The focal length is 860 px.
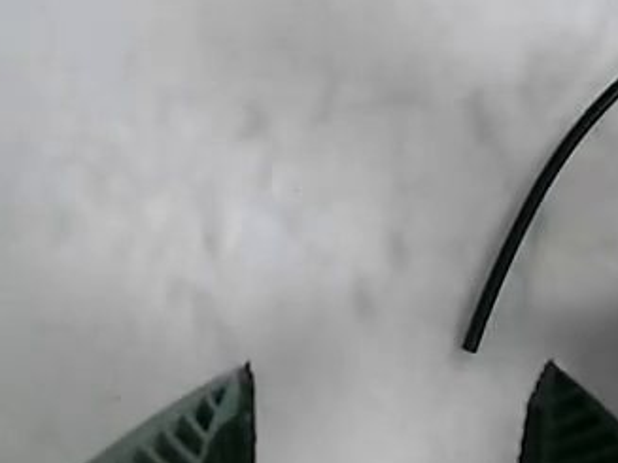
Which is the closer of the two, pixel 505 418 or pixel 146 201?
pixel 505 418

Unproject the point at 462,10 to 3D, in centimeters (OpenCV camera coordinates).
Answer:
(3.5, -5.0, 19.6)

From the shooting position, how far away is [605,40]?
0.625ft

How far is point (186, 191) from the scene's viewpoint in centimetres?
18.9

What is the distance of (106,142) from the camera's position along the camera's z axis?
0.195 m

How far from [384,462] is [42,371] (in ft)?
0.240

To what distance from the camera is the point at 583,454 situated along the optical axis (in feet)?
0.345

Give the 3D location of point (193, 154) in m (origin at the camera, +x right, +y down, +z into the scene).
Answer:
(-0.026, -0.017, 0.192)

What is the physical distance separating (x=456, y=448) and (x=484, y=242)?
0.042 meters

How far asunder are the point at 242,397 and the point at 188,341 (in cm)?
5.9

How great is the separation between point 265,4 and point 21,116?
6.3cm

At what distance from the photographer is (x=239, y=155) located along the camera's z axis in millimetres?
191

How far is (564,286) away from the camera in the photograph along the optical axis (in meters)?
0.175

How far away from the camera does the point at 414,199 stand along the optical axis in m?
0.183

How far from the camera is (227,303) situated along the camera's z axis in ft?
0.590

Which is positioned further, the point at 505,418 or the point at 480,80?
the point at 480,80
